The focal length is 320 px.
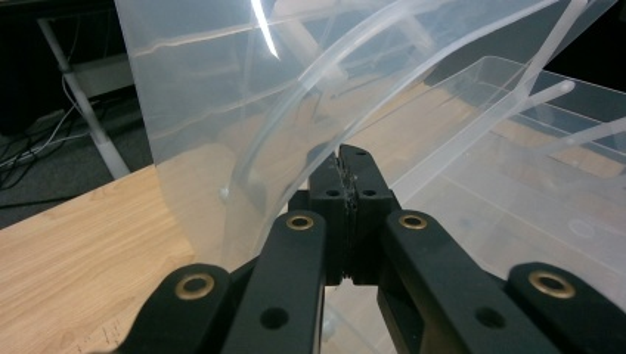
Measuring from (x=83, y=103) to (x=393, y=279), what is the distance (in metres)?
1.682

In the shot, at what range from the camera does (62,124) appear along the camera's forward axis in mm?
1652

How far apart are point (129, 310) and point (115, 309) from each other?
13 mm

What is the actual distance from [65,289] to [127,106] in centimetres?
179.1

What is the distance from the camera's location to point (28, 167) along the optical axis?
4.639ft

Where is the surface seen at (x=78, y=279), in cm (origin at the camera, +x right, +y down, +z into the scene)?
(-23.8, 10.4, 32.3)

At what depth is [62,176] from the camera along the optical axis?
1.377m

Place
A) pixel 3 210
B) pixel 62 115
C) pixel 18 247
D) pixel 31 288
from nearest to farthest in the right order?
pixel 31 288
pixel 18 247
pixel 3 210
pixel 62 115

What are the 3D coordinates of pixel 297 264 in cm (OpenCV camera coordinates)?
(-0.3, 1.7, 6.3)

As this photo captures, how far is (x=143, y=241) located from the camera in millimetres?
358

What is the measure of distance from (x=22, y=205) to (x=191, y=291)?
1628mm

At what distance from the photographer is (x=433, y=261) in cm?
6.4

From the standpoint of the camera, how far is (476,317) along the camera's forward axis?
5.1 cm

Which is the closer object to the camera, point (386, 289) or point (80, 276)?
point (386, 289)

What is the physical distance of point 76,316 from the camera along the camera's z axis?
0.294 m

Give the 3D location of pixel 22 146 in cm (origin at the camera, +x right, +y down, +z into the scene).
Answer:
(-138.6, -14.6, 151.8)

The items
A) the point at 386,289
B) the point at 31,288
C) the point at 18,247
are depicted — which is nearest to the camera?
the point at 386,289

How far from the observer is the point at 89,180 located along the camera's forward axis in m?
1.364

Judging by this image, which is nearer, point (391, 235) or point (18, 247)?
point (391, 235)

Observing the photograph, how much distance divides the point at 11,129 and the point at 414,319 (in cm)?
214.3

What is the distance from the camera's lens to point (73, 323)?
29.0cm

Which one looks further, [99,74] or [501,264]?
[99,74]

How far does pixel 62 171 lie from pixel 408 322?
1.739 meters
